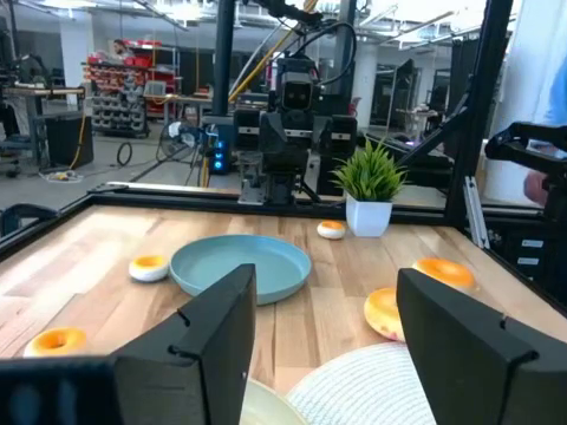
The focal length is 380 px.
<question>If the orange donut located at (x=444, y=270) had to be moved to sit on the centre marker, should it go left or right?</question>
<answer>left</answer>
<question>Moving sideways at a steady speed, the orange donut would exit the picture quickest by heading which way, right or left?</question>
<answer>right</answer>
